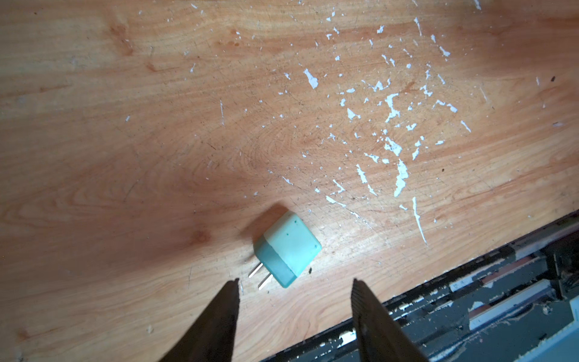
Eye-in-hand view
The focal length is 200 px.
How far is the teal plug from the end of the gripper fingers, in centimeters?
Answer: about 7.0 cm
